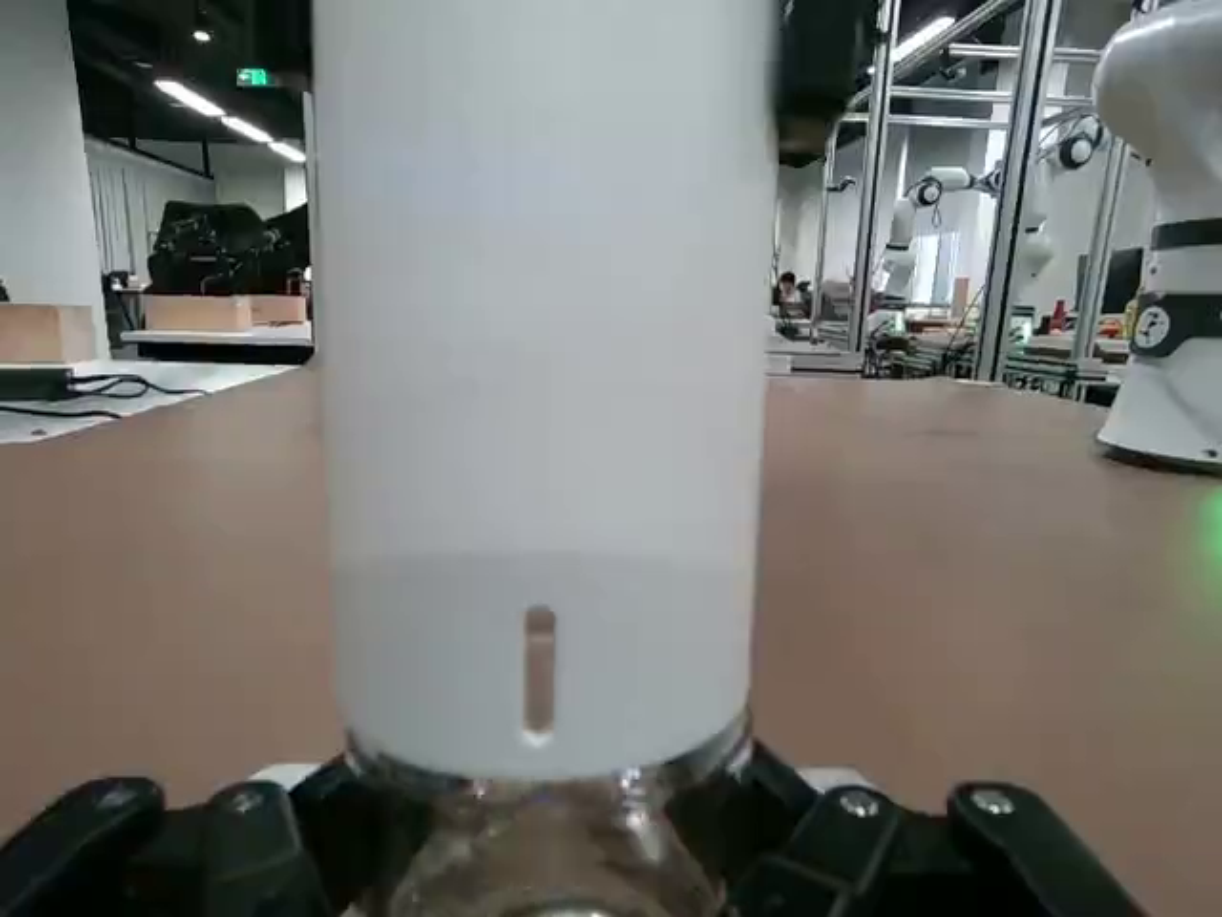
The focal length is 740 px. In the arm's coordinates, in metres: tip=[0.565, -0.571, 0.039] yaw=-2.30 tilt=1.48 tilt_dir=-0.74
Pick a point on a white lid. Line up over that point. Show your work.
White lid: at (543, 381)
Where the gripper would land: (572, 897)
Gap right in the picture ≈ -0.002 m
Gap up in the picture ≈ -0.052 m, after correcting for the viewing angle (in raw pixels, the point is above the landing spot)
Picture right, in the arm's axes = (cos(yaw), sin(yaw)) = (cos(-2.30), sin(-2.30)) = (-0.666, -0.746)
Picture up, in the arm's axes = (-sin(yaw), cos(yaw)) = (0.746, -0.666)
Move = gap right × picture right + gap up × picture up = -0.002 × (-0.666, -0.746) + (-0.052) × (0.746, -0.666) = (-0.037, 0.036) m
Goal = tip + move = (0.565, -0.571) + (-0.037, 0.036) = (0.528, -0.535) m
Distance to move = √((-0.037)² + 0.036²) = 0.052 m
Already lined up (within 0.02 m)? 0.052 ≥ 0.02, so no
